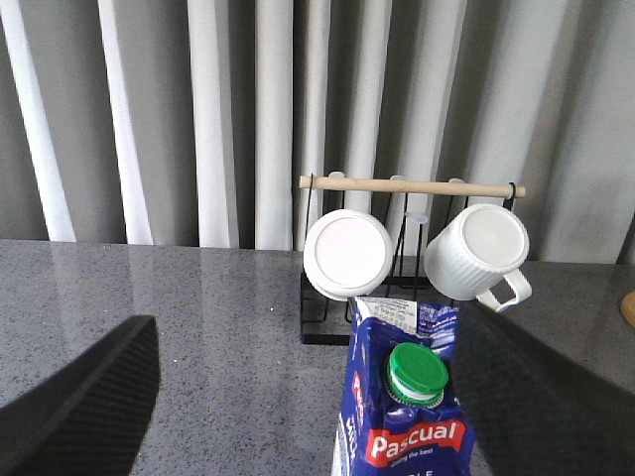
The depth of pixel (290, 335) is 56 centimeters.
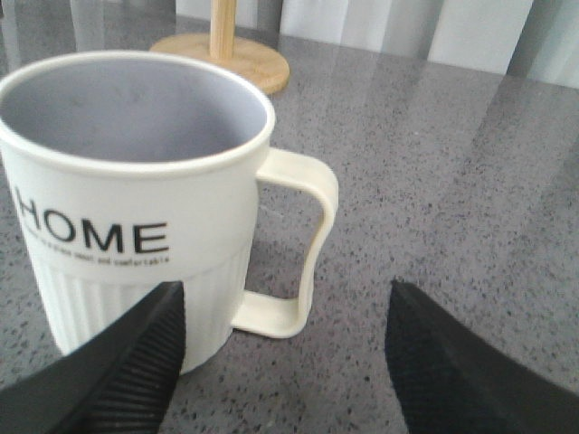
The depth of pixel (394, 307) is 11 centimeters.
